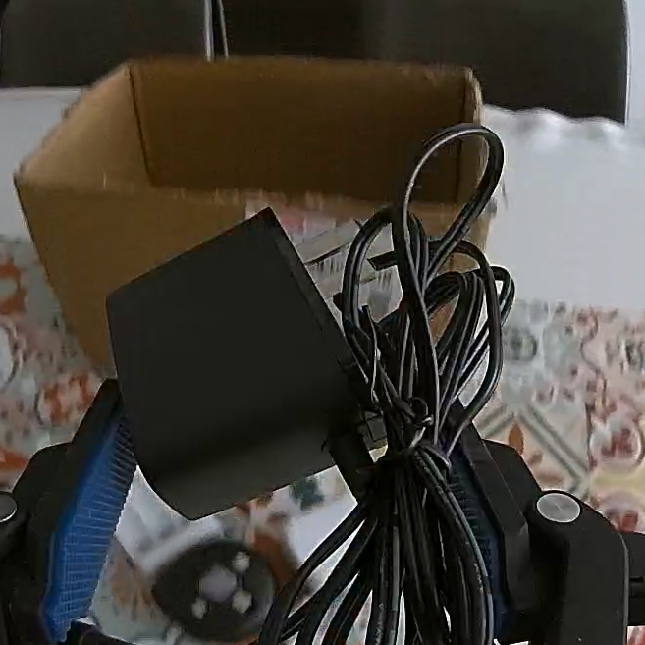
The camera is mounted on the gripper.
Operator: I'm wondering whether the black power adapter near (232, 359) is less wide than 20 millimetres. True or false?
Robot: false
